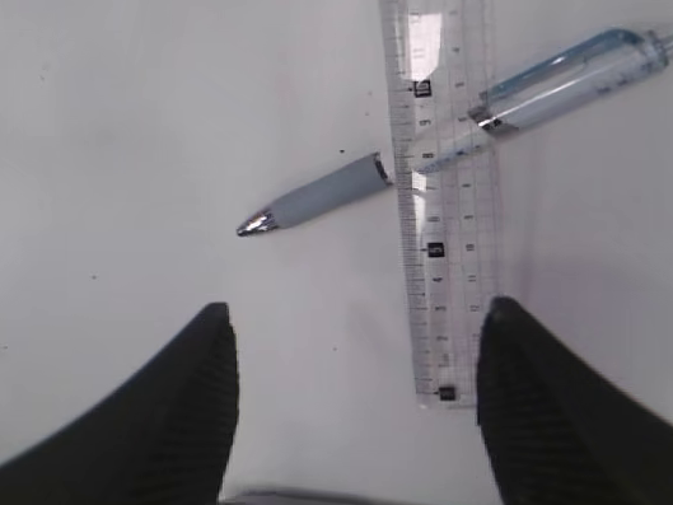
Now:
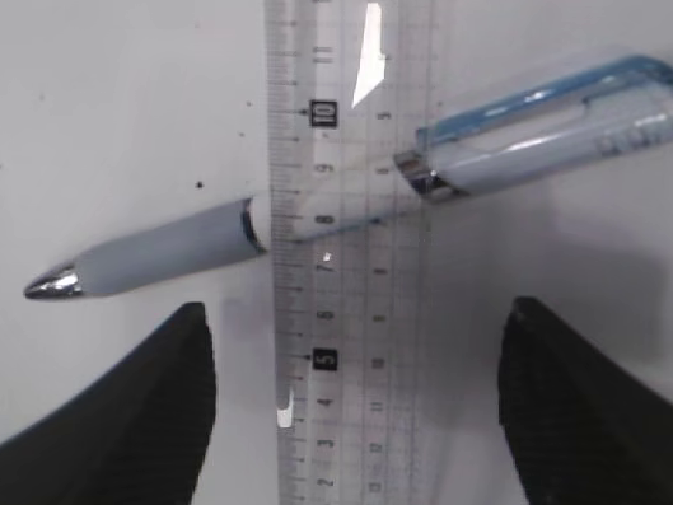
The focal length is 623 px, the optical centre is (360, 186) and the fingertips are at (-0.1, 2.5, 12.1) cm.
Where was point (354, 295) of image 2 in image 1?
[451, 204]
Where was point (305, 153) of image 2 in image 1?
[413, 114]
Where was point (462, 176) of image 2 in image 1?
[512, 118]
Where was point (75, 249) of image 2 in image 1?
[267, 200]
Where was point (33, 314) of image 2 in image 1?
[244, 247]
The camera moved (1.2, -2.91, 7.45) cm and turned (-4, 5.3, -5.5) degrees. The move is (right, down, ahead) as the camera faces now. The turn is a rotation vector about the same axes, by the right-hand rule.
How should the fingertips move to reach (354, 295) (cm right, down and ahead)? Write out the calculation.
In image 1: (451, 204)
Lens distortion: small
With the camera's turn undone = (451, 204) rotated by (4, -5.3, 5.5) degrees = (393, 166)
Shift in y = 166 - 295 = -129 px
Pixels from centre = 166 - 186 = -20 px
Depth = (focal length · move down - pixels from centre · move ahead) / shift = (623 · (-2.91) - (-20) · 7.45) / (-129) = (-1812.93 - (-149)) / (-129) = -1663.93 / (-129) = 12.9 cm
Right of the camera = (x - centre x) · depth / focal length = (354 - 360) · 12.9 / 623 = -0.1 cm
Down from the camera = (y - centre y) · depth / focal length = (295 - 186) · 12.9 / 623 = 2.3 cm
From the fingertips = (right, down, depth) - fingertips = (-0.1, 2.3, 12.9) - (-0.1, 2.5, 12.1) = (0.0, -0.2, 0.8) cm
Between the fingers? maybe
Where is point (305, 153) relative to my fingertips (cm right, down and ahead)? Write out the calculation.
In image 1: (413, 114)
Lens distortion: small
With the camera's turn undone = (413, 114) rotated by (4, -5.3, 5.5) degrees = (364, 73)
Shift in y = 73 - 153 = -80 px
Pixels from centre = 73 - 186 = -113 px
Depth = (focal length · move down - pixels from centre · move ahead) / shift = (623 · (-2.91) - (-113) · 7.45) / (-80) = (-1812.93 - (-841.85)) / (-80) = -971.08 / (-80) = 12.1 cm
Right of the camera = (x - centre x) · depth / focal length = (305 - 360) · 12.1 / 623 = -1.1 cm
Down from the camera = (y - centre y) · depth / focal length = (153 - 186) · 12.1 / 623 = -0.6 cm
From the fingertips = (right, down, depth) - fingertips = (-1.1, -0.6, 12.1) - (-0.1, 2.5, 12.1) = (-1.0, -3.1, 0.0) cm
Between the fingers? no
